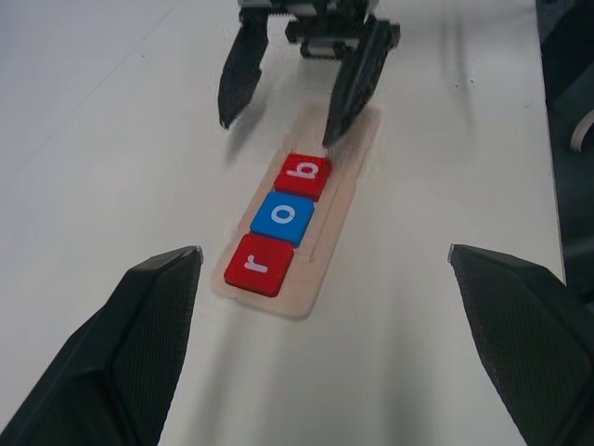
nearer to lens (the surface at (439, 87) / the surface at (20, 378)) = surface at (20, 378)
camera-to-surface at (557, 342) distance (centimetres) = 6
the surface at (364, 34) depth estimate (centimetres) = 21
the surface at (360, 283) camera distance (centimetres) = 19
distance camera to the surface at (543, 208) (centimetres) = 20
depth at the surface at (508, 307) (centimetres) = 8
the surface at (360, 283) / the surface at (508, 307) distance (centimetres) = 12
